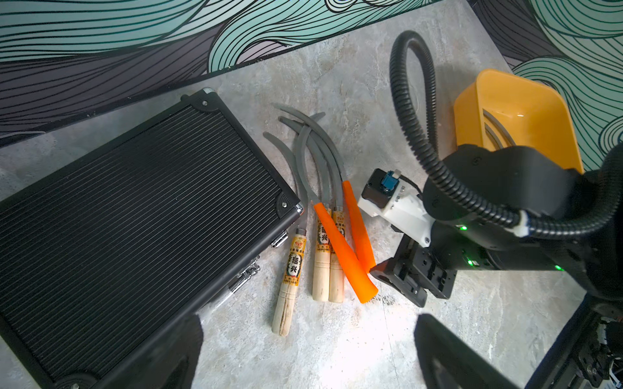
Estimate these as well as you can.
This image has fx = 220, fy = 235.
- Judging by the photo, is the orange sickle handle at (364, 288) left of the gripper fingertips or right of them?
Options: right | left
- right
- Horizontal direction for moving the black case at (135, 231) to the orange sickle handle? (left/right)
Options: right | left
- right
